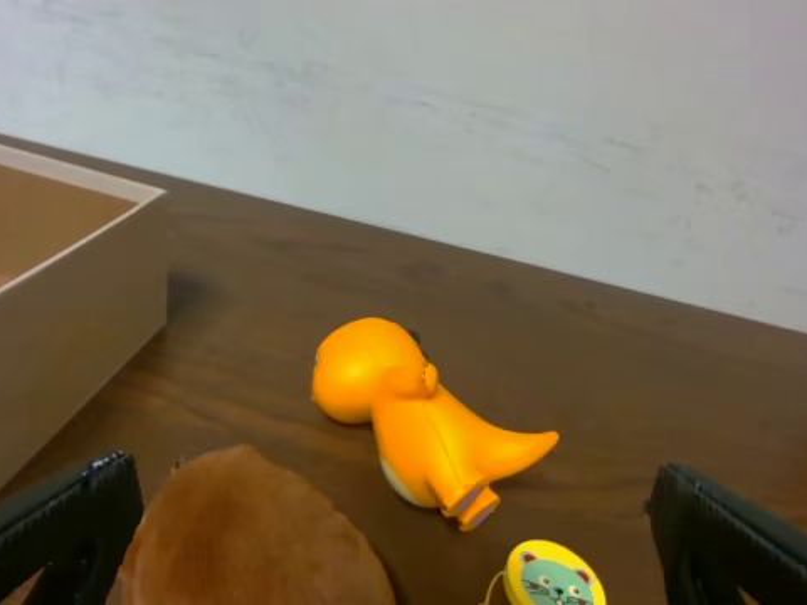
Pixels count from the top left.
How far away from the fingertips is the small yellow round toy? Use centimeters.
21.7 centimetres
